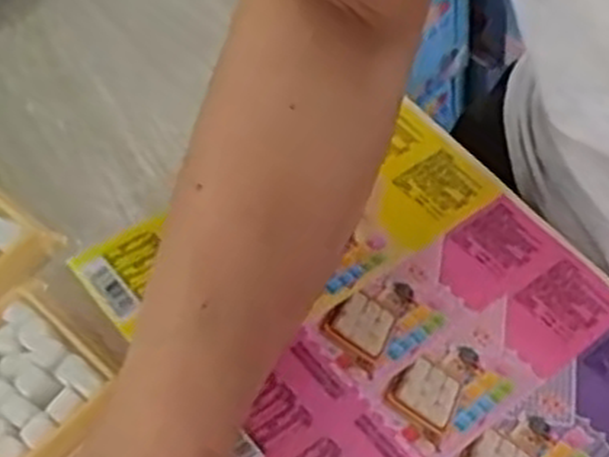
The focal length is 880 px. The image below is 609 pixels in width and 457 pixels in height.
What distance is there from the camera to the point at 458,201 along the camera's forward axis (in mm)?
394

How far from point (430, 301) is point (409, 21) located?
0.114 meters

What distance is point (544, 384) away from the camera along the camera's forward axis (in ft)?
1.101

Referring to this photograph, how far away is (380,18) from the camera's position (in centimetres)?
35.1

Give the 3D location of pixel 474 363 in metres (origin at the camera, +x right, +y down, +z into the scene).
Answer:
(0.068, 0.054, 0.343)

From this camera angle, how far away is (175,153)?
1.453ft

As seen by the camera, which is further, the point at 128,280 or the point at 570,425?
the point at 128,280

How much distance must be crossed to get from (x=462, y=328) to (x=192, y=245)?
119 millimetres

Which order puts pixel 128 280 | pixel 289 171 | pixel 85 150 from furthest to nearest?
pixel 85 150 → pixel 128 280 → pixel 289 171

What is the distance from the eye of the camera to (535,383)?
337 mm

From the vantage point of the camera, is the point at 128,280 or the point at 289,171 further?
the point at 128,280

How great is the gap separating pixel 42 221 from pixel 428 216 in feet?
0.571

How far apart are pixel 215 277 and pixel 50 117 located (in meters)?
0.206

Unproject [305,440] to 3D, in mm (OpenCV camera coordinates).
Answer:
(1, 79, 325)

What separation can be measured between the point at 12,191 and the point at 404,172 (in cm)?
18.1

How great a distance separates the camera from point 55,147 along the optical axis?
447 millimetres

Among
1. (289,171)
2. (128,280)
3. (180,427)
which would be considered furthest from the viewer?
(128,280)

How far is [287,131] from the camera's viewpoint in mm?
313

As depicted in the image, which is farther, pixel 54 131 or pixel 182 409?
pixel 54 131

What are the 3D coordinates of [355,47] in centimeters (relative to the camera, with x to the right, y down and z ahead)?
(2.0, -6.8, 34.2)

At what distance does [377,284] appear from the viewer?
36.9cm

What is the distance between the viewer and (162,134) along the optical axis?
448mm

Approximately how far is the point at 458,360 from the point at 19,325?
0.601 feet
